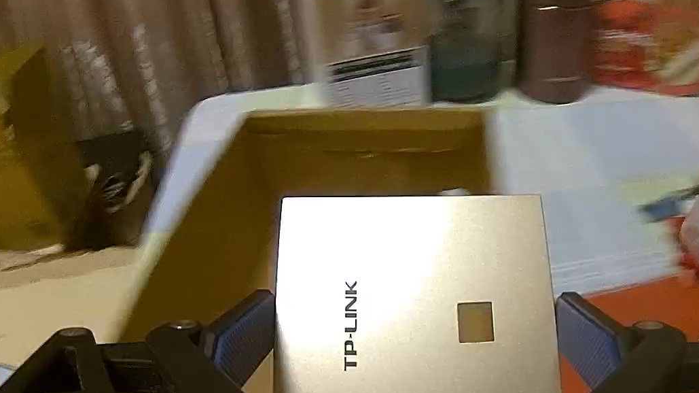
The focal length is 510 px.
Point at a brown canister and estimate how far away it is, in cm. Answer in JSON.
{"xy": [554, 26], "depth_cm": 61.2}
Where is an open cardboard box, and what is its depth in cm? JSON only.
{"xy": [357, 145], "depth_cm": 43.0}
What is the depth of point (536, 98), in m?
0.67
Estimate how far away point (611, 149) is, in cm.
57.5
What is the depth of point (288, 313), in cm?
13.1
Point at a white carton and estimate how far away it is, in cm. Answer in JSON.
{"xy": [374, 30], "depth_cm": 57.5}
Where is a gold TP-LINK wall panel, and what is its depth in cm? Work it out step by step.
Position in the image: (411, 315)
Endpoints: (276, 323), (555, 320)
Apparent span = √((555 - 276)² + (323 - 320)²) = 279 px
True span ≈ 7.5 cm
Distance from the camera = focal length × true span / apparent span = 510 × 7.5 / 279 = 13.7 cm
